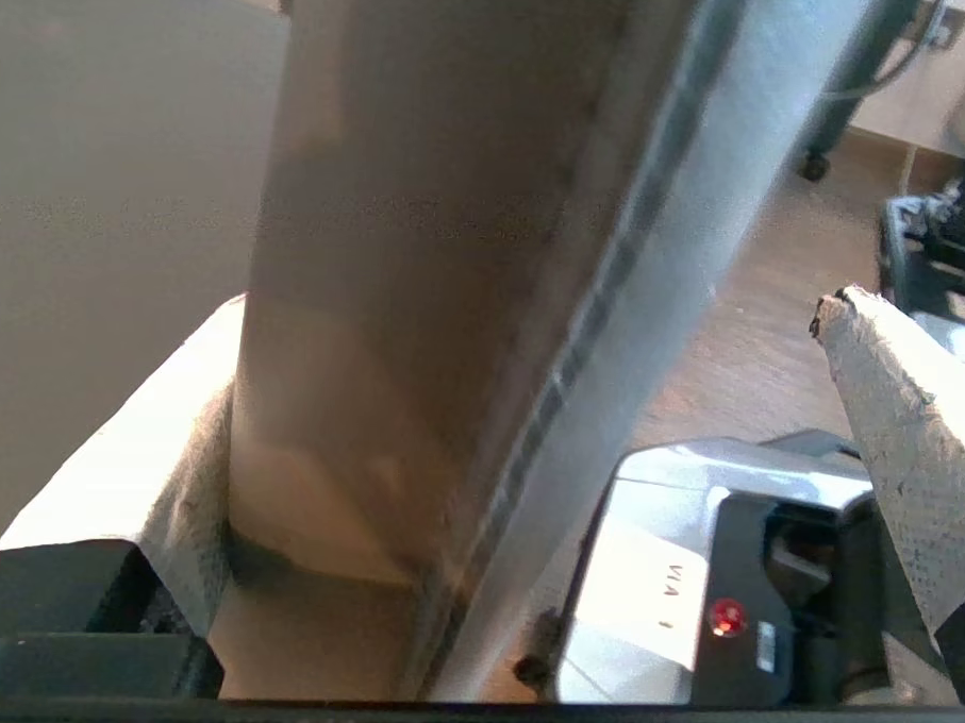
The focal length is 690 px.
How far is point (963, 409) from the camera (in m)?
0.098
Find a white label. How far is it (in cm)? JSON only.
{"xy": [644, 586], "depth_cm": 56.0}
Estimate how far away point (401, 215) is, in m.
0.067
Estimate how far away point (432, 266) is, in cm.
6.9
